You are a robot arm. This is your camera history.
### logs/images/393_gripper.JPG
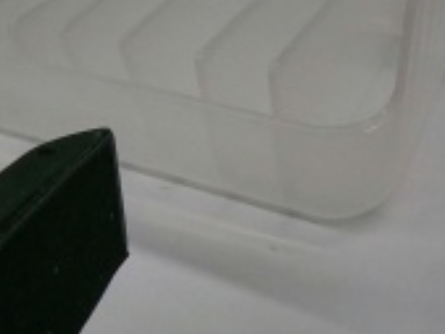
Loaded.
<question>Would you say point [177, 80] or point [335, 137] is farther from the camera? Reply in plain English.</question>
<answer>Point [177, 80], by depth.</answer>
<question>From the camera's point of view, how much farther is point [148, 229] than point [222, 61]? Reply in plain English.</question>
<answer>3.5 centimetres behind.</answer>
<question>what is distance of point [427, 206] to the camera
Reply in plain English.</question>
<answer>About 19.8 centimetres.</answer>
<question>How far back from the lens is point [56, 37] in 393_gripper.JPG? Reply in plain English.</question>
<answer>About 22.1 centimetres.</answer>
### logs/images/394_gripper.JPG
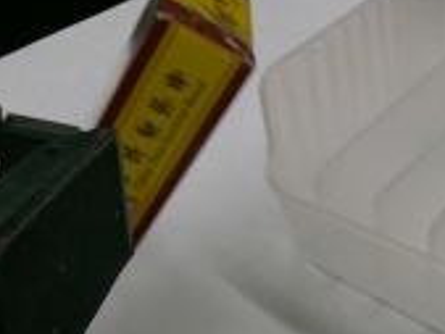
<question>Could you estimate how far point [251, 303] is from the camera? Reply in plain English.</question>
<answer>26.4 centimetres, roughly.</answer>
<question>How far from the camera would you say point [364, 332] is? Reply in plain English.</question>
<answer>It's roughly 23.7 centimetres from the lens.</answer>
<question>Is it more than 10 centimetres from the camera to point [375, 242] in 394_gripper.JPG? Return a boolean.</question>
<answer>True</answer>
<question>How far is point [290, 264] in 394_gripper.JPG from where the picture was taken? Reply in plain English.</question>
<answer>About 27.6 centimetres.</answer>
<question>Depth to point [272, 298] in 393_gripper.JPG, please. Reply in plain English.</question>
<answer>I'd say 18.6 centimetres.</answer>
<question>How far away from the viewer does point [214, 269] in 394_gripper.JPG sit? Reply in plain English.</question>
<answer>About 28.5 centimetres.</answer>
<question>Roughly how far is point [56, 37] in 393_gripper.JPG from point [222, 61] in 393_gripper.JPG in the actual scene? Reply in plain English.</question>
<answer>Approximately 7.1 centimetres.</answer>
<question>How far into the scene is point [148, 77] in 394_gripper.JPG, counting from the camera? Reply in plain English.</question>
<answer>Maybe 12.3 centimetres.</answer>
